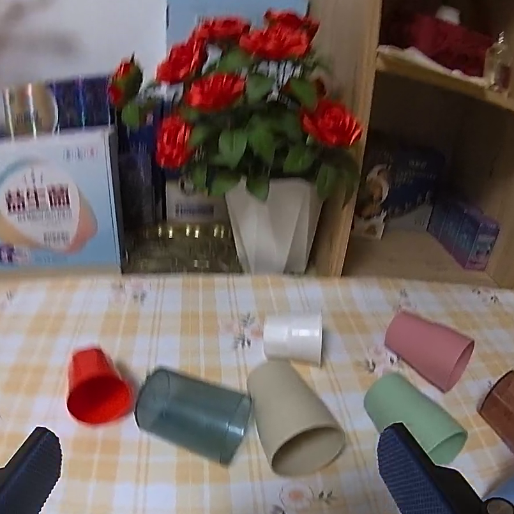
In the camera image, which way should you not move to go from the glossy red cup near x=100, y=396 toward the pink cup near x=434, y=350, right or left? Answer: left
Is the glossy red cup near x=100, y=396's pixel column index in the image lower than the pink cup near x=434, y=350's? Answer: yes
